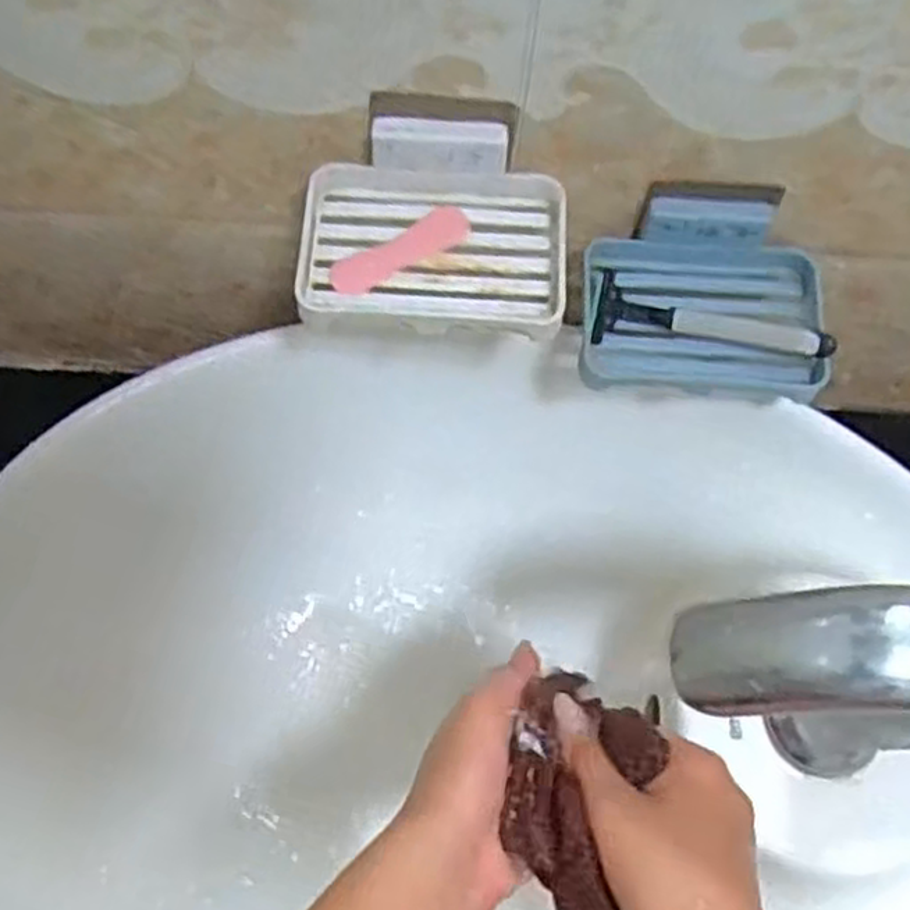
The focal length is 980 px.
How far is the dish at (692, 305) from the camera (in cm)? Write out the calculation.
Endpoints: (580, 344), (835, 344)
Actual span ≈ 13.5 cm
Span in pixels = 835 − 580 = 255 px
Distance from the camera = focal length × actual span / span in pixels = 980 × 13.5 / 255 = 51.9 cm
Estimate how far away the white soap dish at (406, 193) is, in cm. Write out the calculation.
Endpoints: (301, 222), (566, 220)
Actual span ≈ 12.6 cm
Span in pixels = √((566 − 301)² + (222 − 220)²) = 265 px
Distance from the camera = focal length × actual span / span in pixels = 980 × 12.6 / 265 = 46.6 cm
